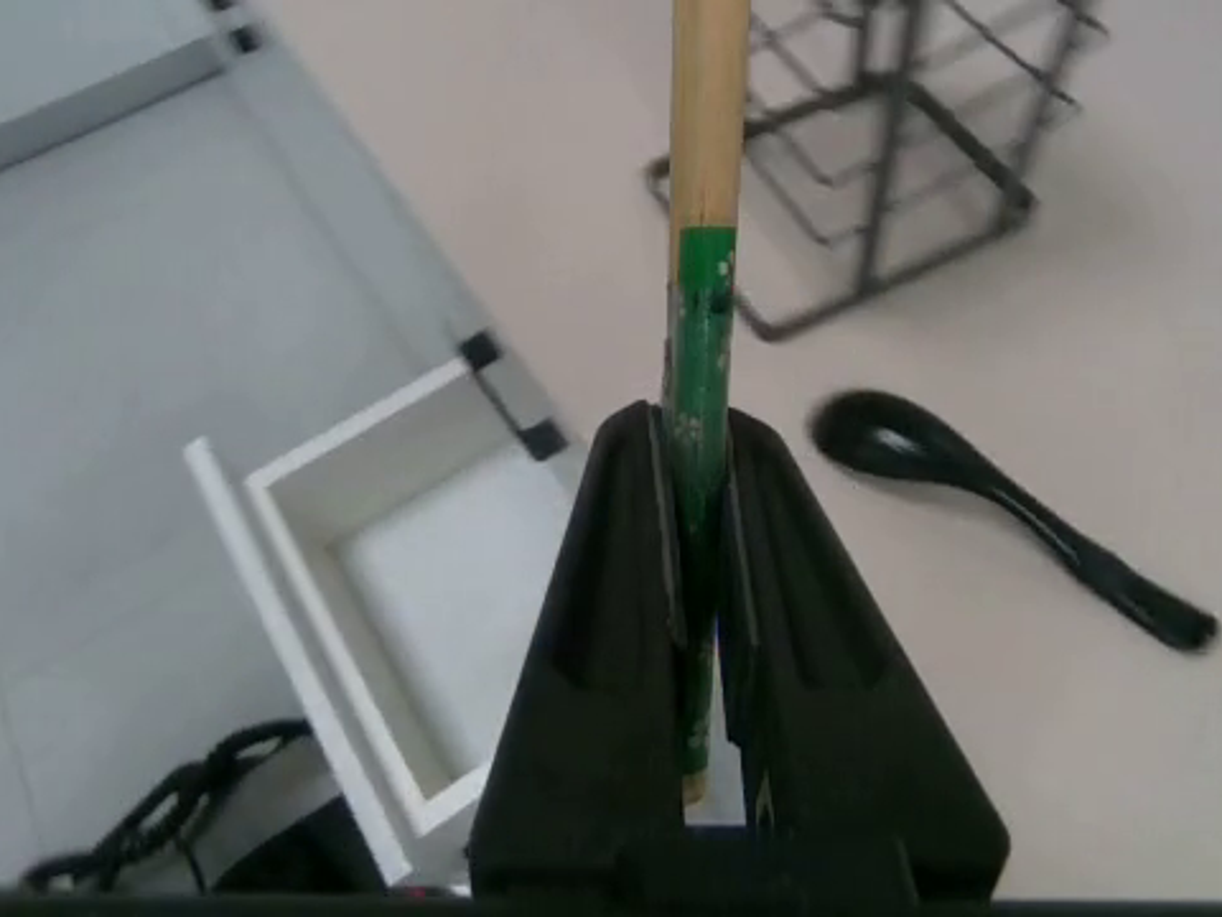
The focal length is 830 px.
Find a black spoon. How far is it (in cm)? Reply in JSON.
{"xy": [874, 431], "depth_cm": 33.4}
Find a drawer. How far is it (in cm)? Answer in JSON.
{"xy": [393, 526], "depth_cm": 78.2}
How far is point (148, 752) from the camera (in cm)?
111.1
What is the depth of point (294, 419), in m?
1.286
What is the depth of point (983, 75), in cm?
46.1
